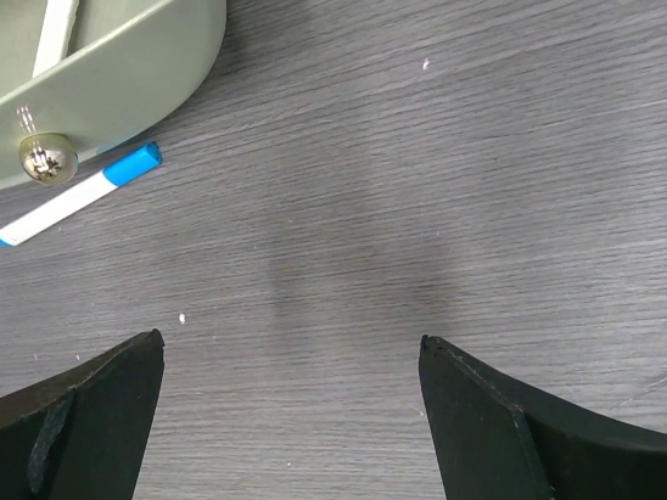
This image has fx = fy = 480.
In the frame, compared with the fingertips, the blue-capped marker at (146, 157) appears higher.
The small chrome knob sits 0.135 meters from the gripper's fingertips.
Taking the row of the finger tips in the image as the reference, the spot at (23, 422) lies below it.
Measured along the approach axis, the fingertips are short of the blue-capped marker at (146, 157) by 0.127 meters.
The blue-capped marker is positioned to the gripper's left.
